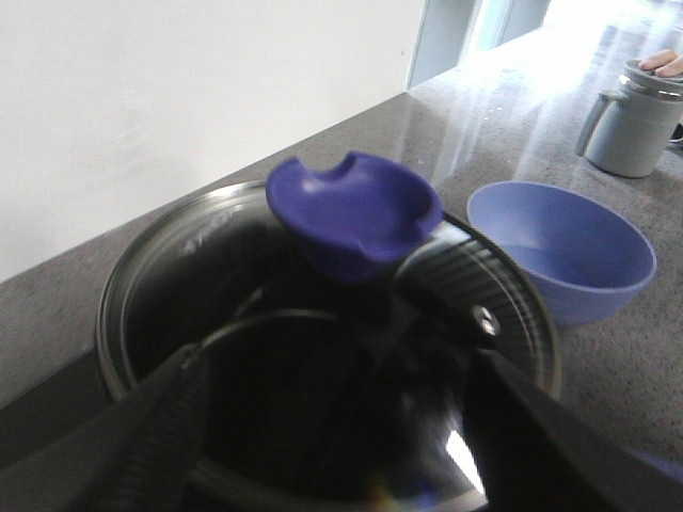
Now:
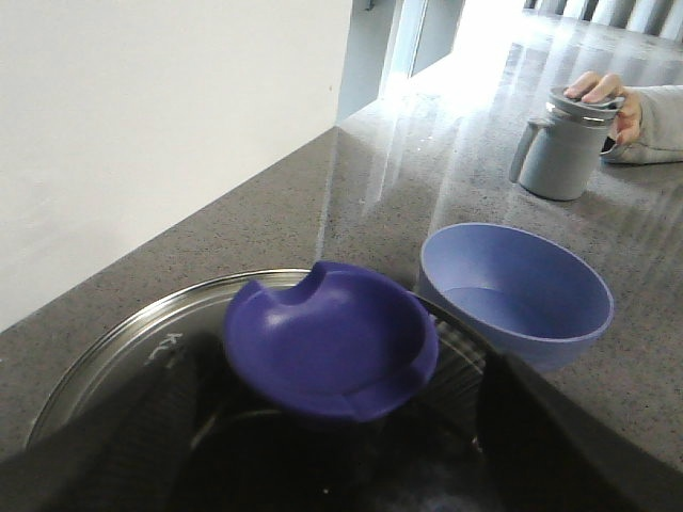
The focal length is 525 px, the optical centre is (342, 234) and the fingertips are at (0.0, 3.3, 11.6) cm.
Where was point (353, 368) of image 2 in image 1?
[368, 229]
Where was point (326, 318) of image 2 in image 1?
[351, 193]
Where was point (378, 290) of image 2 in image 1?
[398, 177]
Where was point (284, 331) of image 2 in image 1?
[315, 196]
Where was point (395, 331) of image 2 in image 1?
[407, 207]
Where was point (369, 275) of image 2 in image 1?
[393, 167]
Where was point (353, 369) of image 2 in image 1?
[367, 230]
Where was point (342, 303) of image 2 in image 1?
[367, 185]
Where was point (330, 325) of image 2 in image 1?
[354, 199]
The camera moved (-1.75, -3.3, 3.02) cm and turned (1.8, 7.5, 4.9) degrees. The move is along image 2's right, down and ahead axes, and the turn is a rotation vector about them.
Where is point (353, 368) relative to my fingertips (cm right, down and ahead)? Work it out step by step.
Same point in image 1: (368, 229)
Lens distortion: small
With the camera's turn undone = (368, 229) rotated by (-1.8, -7.5, -4.9) degrees = (299, 246)
Shift in y = 246 − 368 = -122 px
Pixels from centre = 246 − 234 = 12 px
Depth = (focal length × move down − pixels from centre × move ahead) / shift = (525 × (-3.3) − 12 × 3.02) / (-122) = (-1732.5 − 36.24) / (-122) = -1768.74 / (-122) = 14.5 cm
Right of the camera = (x − centre x) × depth / focal length = (353 − 342) × 14.5 / 525 = 0.3 cm
Down from the camera = (y − centre y) × depth / focal length = (368 − 234) × 14.5 / 525 = 3.7 cm
From the fingertips = (right, down, depth) − fingertips = (0.3, 3.7, 14.5) − (0.0, 3.3, 11.6) = (0.3, 0.4, 2.9) cm
Would the fingertips close on that exact spot? no
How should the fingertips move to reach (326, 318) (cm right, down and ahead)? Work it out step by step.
Same point in image 1: (351, 193)
Lens distortion: small
With the camera's turn undone = (351, 193) rotated by (-1.8, -7.5, -4.9) degrees = (279, 212)
Shift in y = 212 − 318 = -106 px
Pixels from centre = 212 − 234 = -22 px
Depth = (focal length × move down − pixels from centre × move ahead) / shift = (525 × (-3.3) − (-22) × 3.02) / (-106) = (-1732.5 − (-66.44)) / (-106) = -1666.06 / (-106) = 15.7 cm
Right of the camera = (x − centre x) × depth / focal length = (326 − 342) × 15.7 / 525 = -0.5 cm
Down from the camera = (y − centre y) × depth / focal length = (318 − 234) × 15.7 / 525 = 2.5 cm
From the fingertips = (right, down, depth) − fingertips = (-0.5, 2.5, 15.7) − (0.0, 3.3, 11.6) = (-0.5, -0.8, 4.1) cm
Would the fingertips close on that exact spot? no
